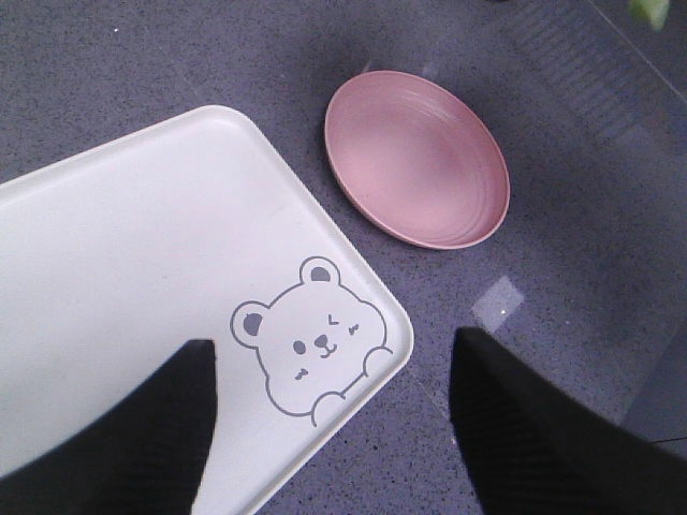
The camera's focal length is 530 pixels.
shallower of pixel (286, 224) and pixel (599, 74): Pixel (286, 224).
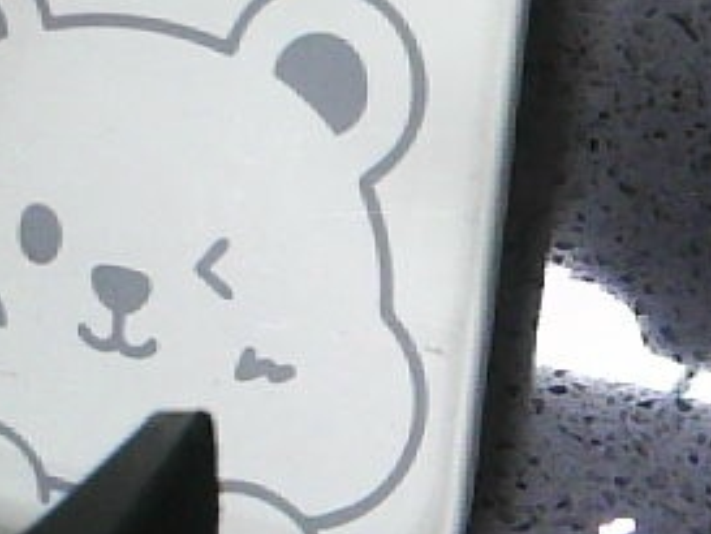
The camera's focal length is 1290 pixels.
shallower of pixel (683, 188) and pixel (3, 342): Pixel (683, 188).
